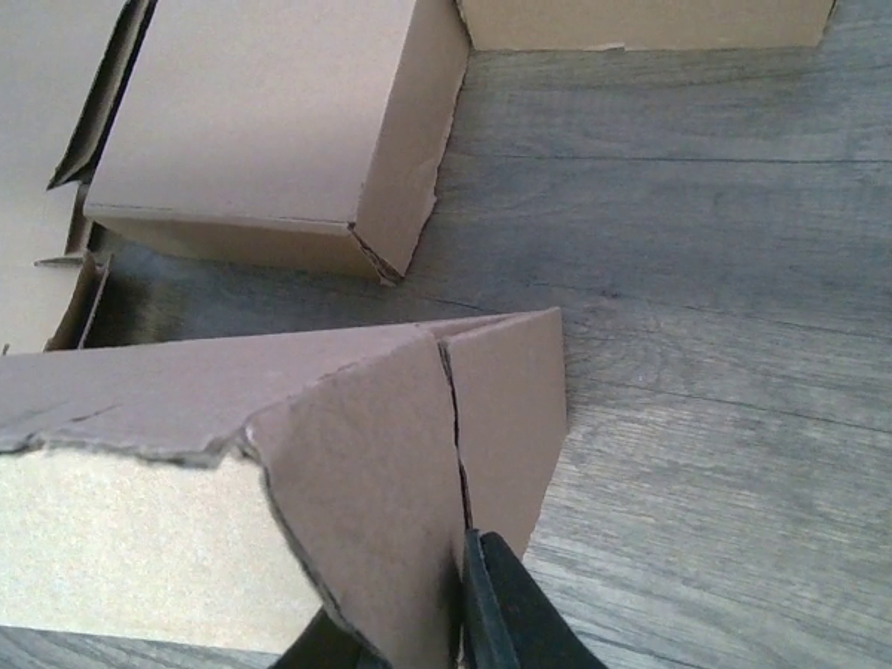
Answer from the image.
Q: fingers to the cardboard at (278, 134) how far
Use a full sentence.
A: The gap between the jaw tips and the cardboard at (278, 134) is about 26.5 centimeters.
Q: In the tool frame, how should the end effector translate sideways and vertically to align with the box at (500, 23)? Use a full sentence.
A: The sideways and vertical offset from the gripper's axis to the box at (500, 23) is 3.6 centimeters to the right and 10.4 centimeters up.
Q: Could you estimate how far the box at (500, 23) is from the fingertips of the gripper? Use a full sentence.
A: The Euclidean distance from the gripper fingertips to the box at (500, 23) is 32.0 centimeters.
